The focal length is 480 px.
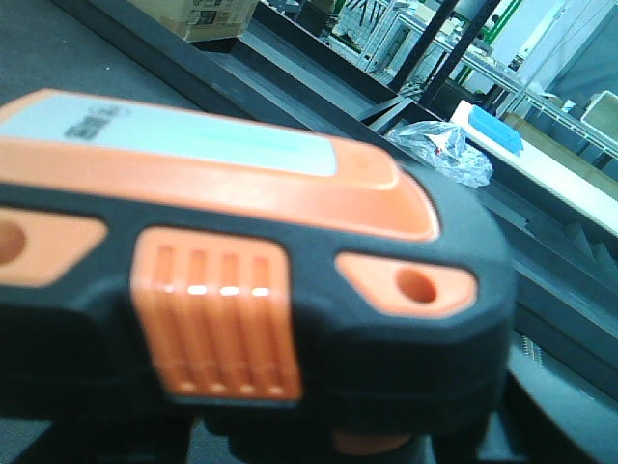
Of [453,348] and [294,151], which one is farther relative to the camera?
[294,151]

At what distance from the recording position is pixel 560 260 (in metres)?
0.913

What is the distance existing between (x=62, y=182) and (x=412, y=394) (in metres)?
0.054

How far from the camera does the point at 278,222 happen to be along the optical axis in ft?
0.216

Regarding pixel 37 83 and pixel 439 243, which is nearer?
pixel 439 243

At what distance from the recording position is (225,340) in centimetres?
6.1

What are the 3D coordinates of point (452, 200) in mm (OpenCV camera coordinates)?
(24, -3, 79)

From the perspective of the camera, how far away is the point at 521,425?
78 mm

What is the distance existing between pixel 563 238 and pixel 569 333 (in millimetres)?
973

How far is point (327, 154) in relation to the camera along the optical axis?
85 mm

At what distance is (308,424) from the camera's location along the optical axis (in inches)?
2.86

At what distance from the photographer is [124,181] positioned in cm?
6.7

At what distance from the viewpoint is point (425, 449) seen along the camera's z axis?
8.3cm

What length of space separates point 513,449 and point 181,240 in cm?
6.2

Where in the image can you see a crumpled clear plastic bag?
(440, 149)

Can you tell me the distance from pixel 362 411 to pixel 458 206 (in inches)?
1.38

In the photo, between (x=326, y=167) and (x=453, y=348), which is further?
(x=326, y=167)

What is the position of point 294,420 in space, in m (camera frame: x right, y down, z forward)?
(-0.001, 0.029, 0.070)
